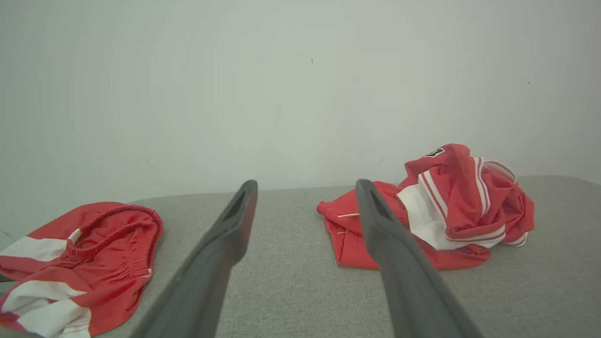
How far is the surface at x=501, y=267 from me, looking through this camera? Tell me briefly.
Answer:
Approximately 0.273 m.
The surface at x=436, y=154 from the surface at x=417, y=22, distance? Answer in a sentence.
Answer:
It's about 0.379 m.
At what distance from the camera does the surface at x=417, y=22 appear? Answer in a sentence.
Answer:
Its depth is about 0.552 m.
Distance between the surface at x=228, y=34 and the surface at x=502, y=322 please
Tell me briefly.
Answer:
~0.644 m
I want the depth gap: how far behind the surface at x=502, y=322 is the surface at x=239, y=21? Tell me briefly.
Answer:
Around 0.318 m, I think.
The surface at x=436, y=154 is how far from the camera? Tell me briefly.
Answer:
Close to 0.344 m.
